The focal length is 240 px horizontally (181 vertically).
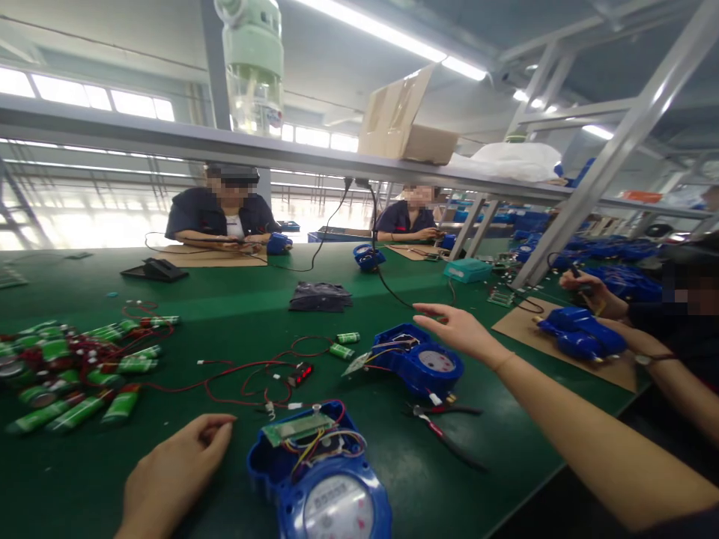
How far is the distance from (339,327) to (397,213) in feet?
3.912

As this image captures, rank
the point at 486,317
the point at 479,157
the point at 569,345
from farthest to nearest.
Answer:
1. the point at 486,317
2. the point at 479,157
3. the point at 569,345

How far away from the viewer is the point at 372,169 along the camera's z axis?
1.510ft

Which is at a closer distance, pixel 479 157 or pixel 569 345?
pixel 569 345

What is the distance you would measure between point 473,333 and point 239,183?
112.0 cm

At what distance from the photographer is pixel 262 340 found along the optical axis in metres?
0.489

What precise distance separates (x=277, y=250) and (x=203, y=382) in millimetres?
776

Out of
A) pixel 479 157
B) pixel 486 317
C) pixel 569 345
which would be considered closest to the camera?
pixel 569 345

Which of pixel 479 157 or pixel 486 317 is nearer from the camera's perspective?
pixel 479 157

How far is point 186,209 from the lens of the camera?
3.235ft

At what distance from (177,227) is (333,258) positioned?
663mm

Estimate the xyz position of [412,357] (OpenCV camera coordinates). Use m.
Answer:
(0.080, 0.182, 0.377)

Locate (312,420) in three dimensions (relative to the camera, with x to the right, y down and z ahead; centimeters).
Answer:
(-5.1, 21.2, 25.1)

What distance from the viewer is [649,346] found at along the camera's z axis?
53.8cm

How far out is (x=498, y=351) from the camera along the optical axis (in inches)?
12.06

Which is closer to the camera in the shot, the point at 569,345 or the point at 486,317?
the point at 569,345

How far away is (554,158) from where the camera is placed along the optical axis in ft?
2.104

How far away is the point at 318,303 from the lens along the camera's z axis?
0.641 metres

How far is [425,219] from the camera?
1.696m

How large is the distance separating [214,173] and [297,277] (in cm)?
71.8

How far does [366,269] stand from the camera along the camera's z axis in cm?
95.7

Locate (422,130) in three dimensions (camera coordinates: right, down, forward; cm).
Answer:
(10.4, -30.9, 40.7)

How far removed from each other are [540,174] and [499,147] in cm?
17.4
